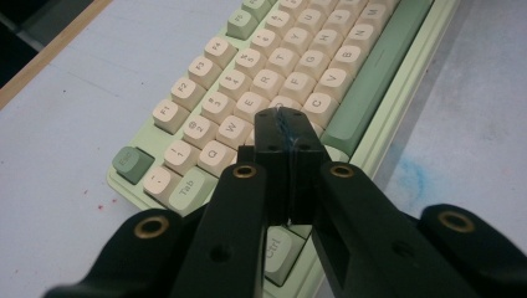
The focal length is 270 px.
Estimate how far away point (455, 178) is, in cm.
13.8
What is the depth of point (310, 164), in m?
0.09
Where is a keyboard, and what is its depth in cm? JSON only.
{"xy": [328, 58], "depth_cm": 16.5}
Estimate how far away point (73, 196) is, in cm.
21.1
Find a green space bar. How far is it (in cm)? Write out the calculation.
Position in the image: (352, 117)
Endpoints: (364, 65), (390, 79)
Span in pixels = √((390 − 364)² + (79 − 65)²) = 30 px
Physical span ≈ 1.7 cm
Distance from the camera = focal length × physical span ÷ span in pixels = 270 × 1.7 ÷ 30 = 15.3 cm
